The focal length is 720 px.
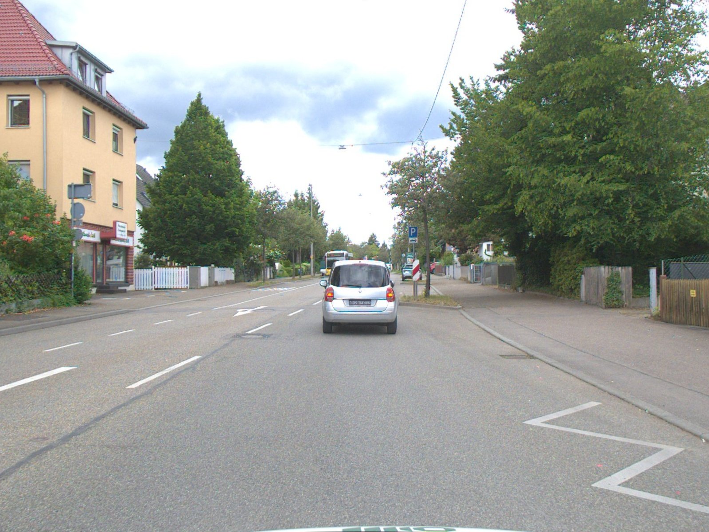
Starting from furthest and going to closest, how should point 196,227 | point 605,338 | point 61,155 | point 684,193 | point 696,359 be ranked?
point 196,227 > point 61,155 > point 684,193 > point 605,338 > point 696,359

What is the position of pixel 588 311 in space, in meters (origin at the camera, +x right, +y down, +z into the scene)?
(6.76, 1.26, 20.60)

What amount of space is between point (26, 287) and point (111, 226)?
47.7ft

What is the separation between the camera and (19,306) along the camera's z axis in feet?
73.1

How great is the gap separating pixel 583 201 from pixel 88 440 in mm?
20417

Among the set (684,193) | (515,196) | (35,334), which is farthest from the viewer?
(515,196)

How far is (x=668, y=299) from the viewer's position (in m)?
17.3

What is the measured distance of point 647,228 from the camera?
2210 cm

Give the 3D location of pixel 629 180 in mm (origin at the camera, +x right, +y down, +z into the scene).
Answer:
(9261, -2749, 24018)

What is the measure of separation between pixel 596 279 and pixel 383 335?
381 inches

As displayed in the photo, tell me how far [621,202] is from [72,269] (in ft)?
62.6

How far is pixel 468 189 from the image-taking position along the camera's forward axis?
89.3 ft

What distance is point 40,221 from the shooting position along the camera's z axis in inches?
963

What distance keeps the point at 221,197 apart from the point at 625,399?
4544cm

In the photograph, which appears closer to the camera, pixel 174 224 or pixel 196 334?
pixel 196 334

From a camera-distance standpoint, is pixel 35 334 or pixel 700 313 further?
pixel 35 334

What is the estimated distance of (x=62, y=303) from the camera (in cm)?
2504

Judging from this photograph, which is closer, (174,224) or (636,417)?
(636,417)

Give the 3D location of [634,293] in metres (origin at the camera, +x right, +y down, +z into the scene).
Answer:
(9.36, 0.87, 23.84)

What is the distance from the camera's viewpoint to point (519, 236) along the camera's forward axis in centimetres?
3102

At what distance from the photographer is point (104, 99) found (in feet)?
124

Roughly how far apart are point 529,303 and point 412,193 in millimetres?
5666

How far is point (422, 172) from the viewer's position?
87.8 ft
